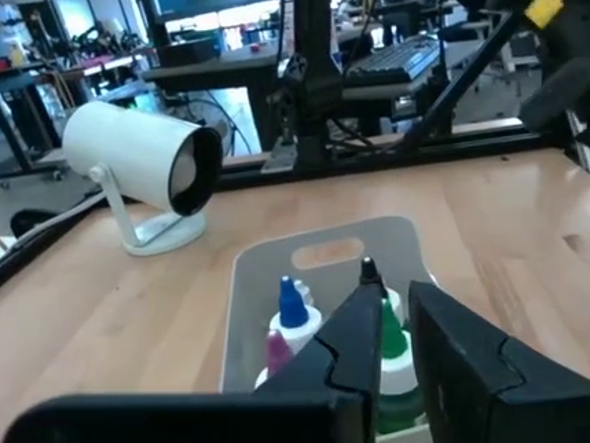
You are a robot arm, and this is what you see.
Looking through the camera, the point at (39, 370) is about 415 mm away.
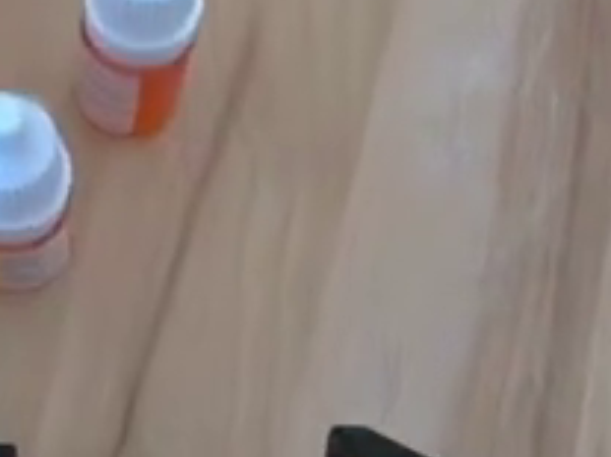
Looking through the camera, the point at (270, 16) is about 187 mm away.
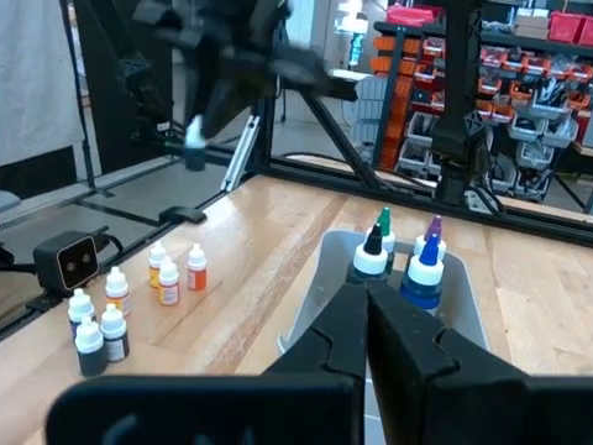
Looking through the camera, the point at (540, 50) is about 1879 mm away.
